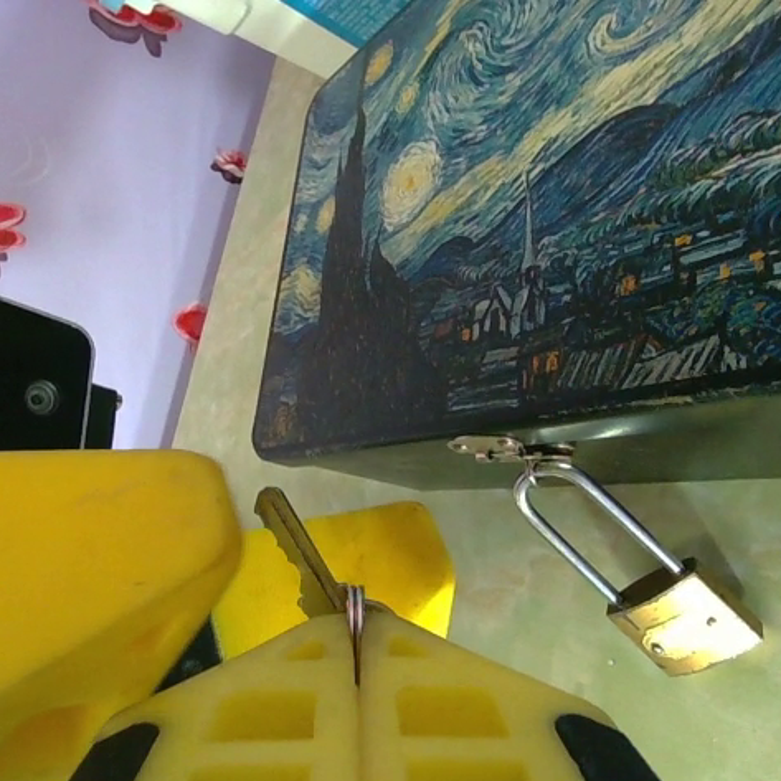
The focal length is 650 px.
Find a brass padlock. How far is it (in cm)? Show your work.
Location: (679, 611)
Edge pixels: (527, 462), (724, 659)
Size in the image = sqrt((724 - 527)**2 + (659 - 462)**2) = 279 px
Physical size ~ 7.4 cm
Depth = focal length * physical size / size in the image = 650 * 7.4 / 279 = 17.2 cm
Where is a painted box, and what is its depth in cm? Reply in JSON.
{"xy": [580, 218], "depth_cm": 15.2}
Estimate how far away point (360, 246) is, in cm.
23.3
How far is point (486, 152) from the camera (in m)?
0.187
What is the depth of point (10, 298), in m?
0.586
